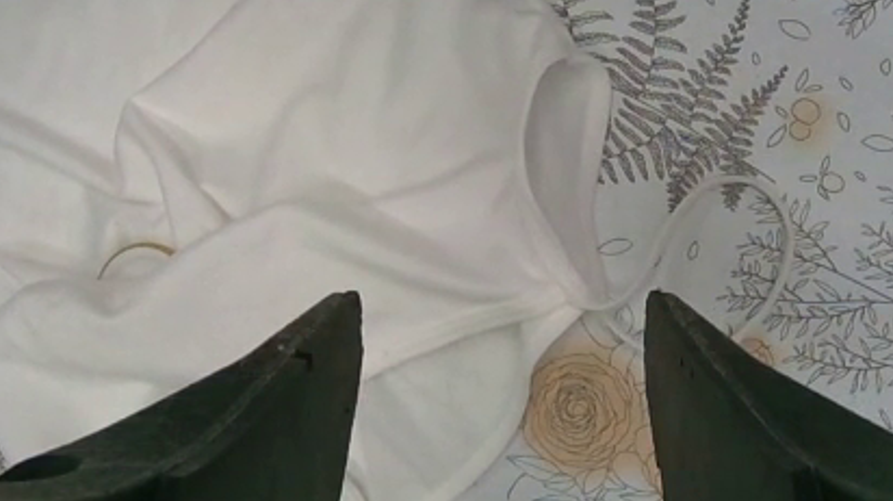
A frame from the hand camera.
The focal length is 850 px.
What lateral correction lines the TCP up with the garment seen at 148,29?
left: 5.7 inches

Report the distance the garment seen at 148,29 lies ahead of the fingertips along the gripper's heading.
~7.5 inches

